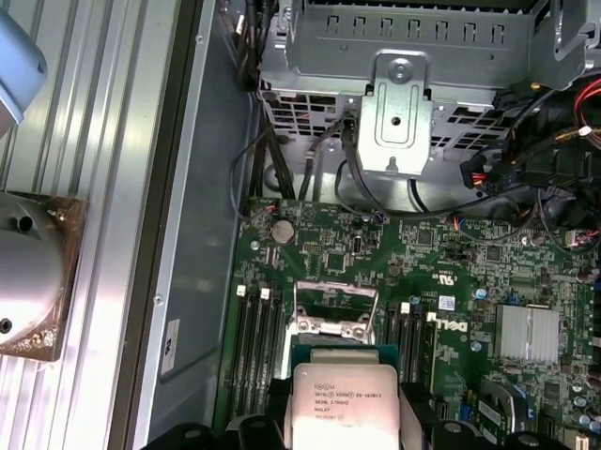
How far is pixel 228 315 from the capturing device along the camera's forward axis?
32.4 centimetres

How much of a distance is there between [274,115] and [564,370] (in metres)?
0.316

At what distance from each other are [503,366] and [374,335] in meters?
0.108

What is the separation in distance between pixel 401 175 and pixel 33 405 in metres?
0.395

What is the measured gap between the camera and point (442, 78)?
0.828 feet

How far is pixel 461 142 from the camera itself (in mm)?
316

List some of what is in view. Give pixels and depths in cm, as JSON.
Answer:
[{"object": "cpu", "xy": [340, 406], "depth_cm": 13.7}, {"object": "drive cage", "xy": [399, 76], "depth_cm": 25.4}]

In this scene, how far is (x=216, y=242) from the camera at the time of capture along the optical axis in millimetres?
279

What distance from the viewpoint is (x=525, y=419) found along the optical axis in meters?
0.235

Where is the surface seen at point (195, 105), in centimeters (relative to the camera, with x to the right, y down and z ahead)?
(-5.4, -6.4, 19.2)

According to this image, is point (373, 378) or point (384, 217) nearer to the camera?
point (373, 378)

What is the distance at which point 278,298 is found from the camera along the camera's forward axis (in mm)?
318

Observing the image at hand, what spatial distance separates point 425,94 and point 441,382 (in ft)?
0.747

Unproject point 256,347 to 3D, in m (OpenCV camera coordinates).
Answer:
(-0.038, 0.101, 0.319)

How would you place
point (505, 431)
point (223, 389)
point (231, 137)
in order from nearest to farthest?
point (505, 431) < point (231, 137) < point (223, 389)

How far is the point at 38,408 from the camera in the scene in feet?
1.146

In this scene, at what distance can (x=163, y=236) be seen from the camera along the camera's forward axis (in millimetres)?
183

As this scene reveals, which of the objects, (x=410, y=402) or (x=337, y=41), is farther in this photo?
(x=337, y=41)
